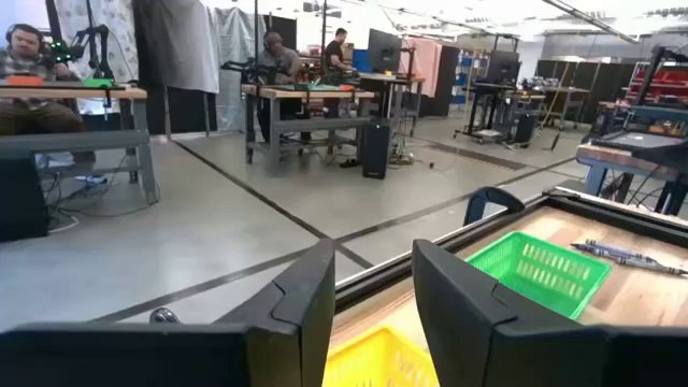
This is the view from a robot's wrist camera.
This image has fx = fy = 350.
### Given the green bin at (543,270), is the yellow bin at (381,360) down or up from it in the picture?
down

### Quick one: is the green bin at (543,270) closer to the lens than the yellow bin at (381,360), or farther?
farther

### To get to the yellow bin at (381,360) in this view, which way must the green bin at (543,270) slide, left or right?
left

